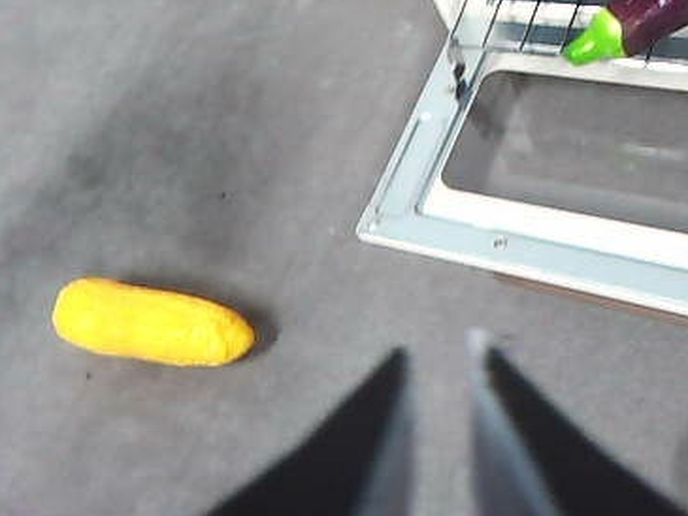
does the spot at (677, 304) sit closer to the lens than the oven door at (679, 177) does

yes

depth check: the spot at (40, 390) vs the spot at (451, 356), which is farther

the spot at (40, 390)

The spot at (451, 356) to the oven door at (679, 177), how far? Answer in centimeters.

16.4 cm

Which object has the greater depth, the spot at (332, 23) or the spot at (147, 400)?

the spot at (332, 23)

